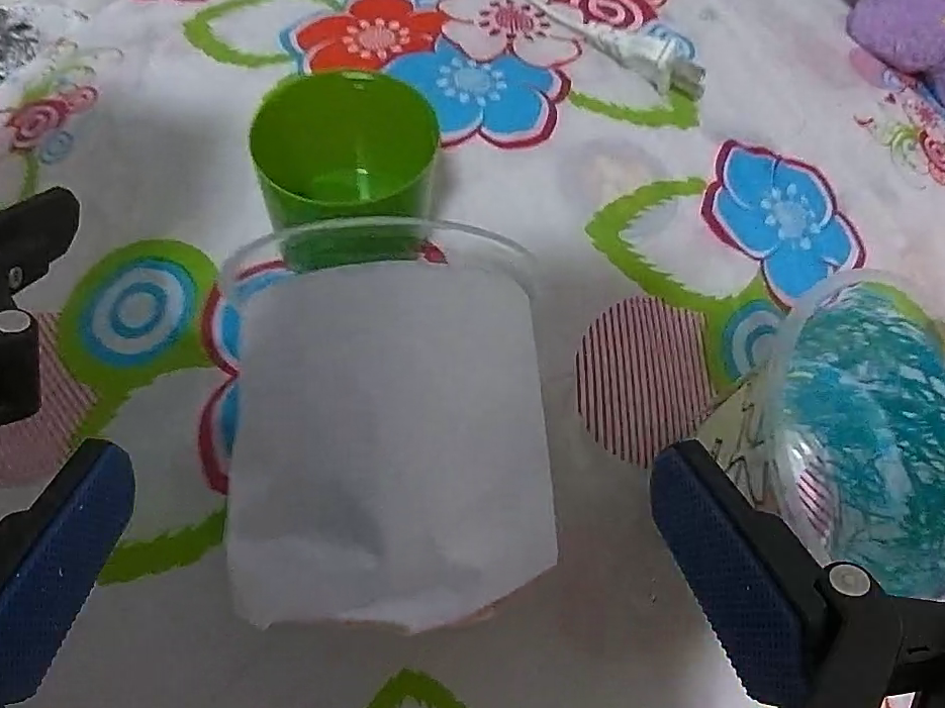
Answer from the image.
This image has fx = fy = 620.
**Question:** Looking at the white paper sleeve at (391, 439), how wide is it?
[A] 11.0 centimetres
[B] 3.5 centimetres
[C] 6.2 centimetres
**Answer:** [C] 6.2 centimetres

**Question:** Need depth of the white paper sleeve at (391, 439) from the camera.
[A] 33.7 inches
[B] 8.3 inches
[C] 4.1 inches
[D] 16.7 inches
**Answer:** [C] 4.1 inches

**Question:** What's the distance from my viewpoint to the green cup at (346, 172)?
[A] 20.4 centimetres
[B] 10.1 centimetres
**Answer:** [A] 20.4 centimetres

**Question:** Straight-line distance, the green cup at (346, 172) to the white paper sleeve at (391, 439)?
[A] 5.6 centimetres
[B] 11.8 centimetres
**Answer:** [B] 11.8 centimetres

